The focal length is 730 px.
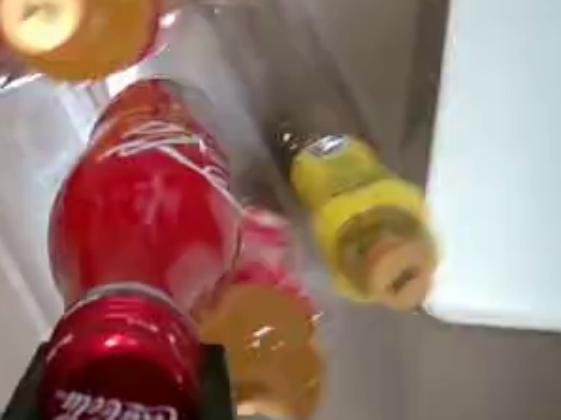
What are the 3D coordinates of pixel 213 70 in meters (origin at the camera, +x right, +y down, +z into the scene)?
(-0.050, -0.104, 0.538)

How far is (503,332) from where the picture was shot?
0.605 meters

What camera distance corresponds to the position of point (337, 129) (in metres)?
0.556

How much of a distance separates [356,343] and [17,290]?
273mm

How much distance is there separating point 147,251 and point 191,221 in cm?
1.7

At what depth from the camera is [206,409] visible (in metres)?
0.124

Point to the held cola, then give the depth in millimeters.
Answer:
(138,217), 172 millimeters

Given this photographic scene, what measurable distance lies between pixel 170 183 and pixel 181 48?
0.372 meters

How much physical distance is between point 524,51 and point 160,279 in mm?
455

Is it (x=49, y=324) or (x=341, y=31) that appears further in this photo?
(x=49, y=324)

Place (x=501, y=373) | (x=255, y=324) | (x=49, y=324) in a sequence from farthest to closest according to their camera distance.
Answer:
(x=501, y=373) > (x=49, y=324) > (x=255, y=324)

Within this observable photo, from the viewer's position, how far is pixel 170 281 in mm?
162

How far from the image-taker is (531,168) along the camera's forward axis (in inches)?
22.46

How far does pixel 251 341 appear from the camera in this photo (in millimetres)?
328

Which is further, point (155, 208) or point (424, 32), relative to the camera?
point (424, 32)

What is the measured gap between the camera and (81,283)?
0.164 m

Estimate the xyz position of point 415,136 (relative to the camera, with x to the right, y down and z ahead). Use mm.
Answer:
(98, -56, 560)

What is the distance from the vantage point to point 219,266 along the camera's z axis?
0.605 ft
